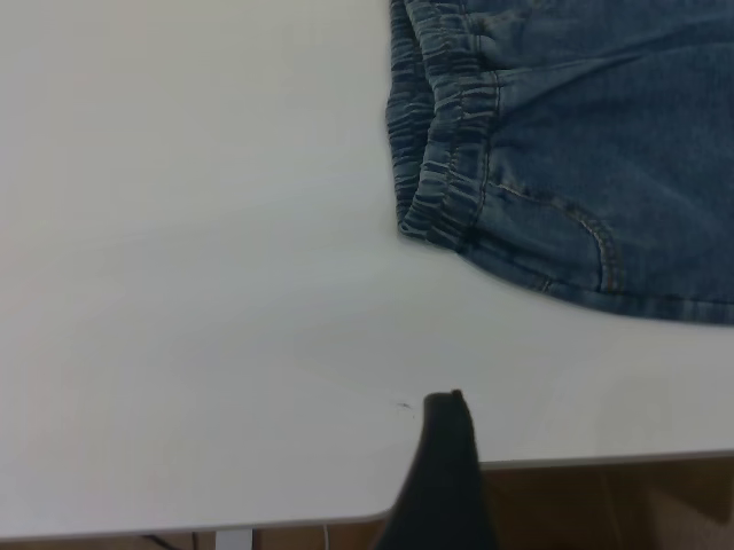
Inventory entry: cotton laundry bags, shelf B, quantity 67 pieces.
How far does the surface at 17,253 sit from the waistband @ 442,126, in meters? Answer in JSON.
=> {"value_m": 0.290}
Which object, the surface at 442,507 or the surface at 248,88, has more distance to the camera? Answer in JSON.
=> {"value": "surface at 248,88"}
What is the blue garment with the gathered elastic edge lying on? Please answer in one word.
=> Table
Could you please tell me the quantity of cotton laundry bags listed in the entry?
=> 67 pieces
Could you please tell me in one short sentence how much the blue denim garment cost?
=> The photo can't show how much the garment cost.
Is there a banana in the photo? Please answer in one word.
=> No
